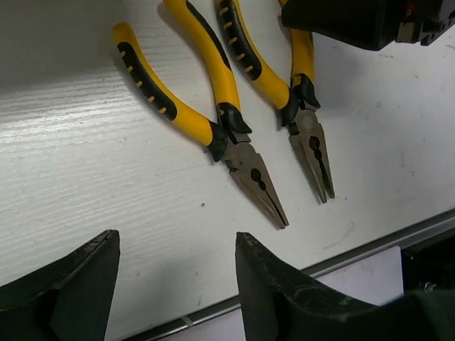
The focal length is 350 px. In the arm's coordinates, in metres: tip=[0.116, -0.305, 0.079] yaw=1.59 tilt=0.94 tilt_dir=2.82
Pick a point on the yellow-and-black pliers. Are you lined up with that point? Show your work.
Yellow-and-black pliers: pixel (226, 139)
Going straight down, the gripper lands at: (135, 226)
Offset right in the image ~ 0.054 m
Offset up in the image ~ 0.053 m
Image right, in the arm's axes = (cos(yaw), sin(yaw)) = (cos(1.59), sin(1.59)) = (-0.019, 1.000)
Image up, in the arm's axes = (-sin(yaw), cos(yaw)) = (-1.000, -0.019)
Move = offset right * image right + offset up * image up = 0.054 * (-0.019, 1.000) + 0.053 * (-1.000, -0.019) = (-0.054, 0.053) m
New position = tip + move = (0.116, -0.305) + (-0.054, 0.053) = (0.062, -0.252) m
Length of the move = sqrt((-0.054)**2 + 0.053**2) = 0.076 m
Lined up (within 0.02 m)? 0.076 >= 0.02, so no
